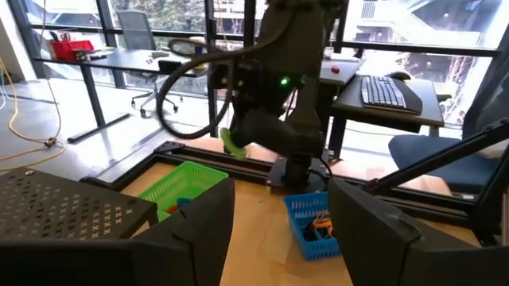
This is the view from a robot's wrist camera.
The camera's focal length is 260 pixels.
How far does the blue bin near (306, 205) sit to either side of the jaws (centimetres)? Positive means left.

-8.4

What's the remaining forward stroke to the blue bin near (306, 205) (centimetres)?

32.8

